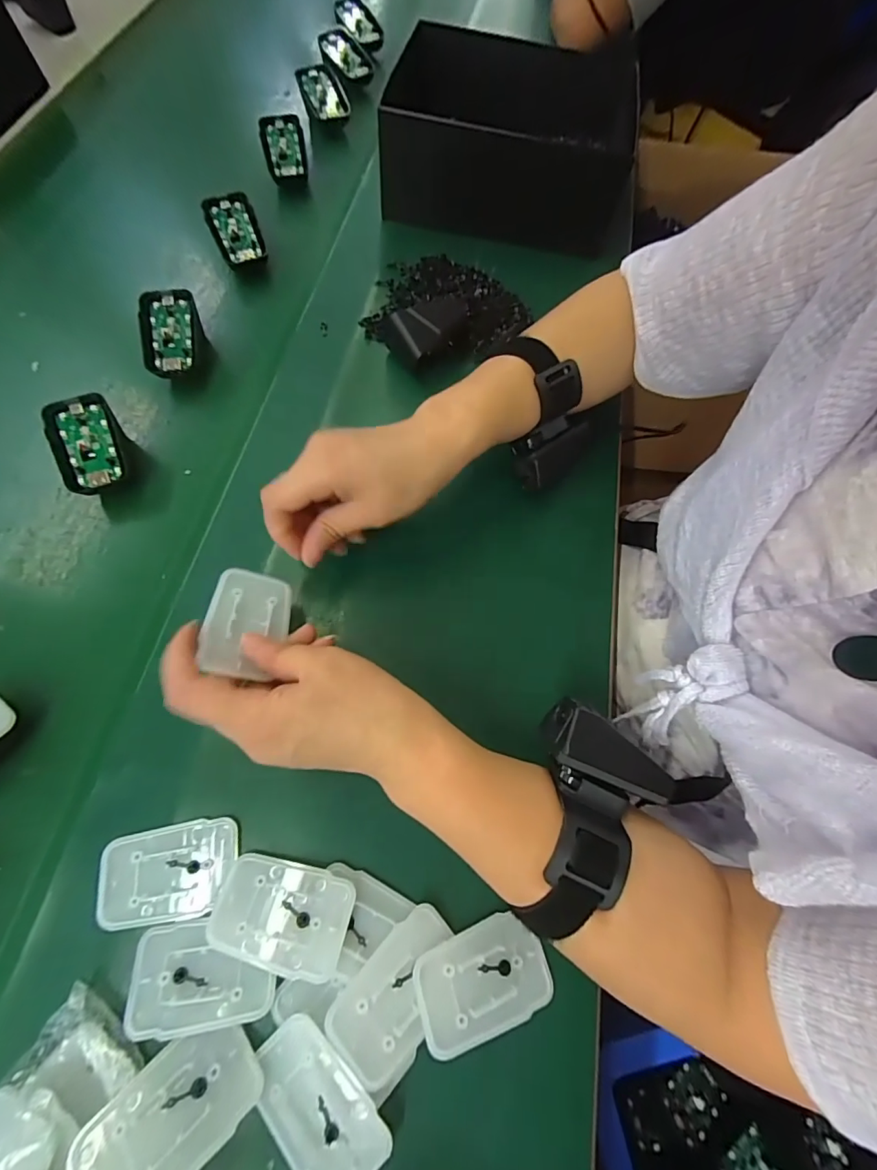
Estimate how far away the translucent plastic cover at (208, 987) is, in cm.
22.6
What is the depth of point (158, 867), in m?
0.240
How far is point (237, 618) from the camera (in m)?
0.266
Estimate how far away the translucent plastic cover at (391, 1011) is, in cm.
22.3
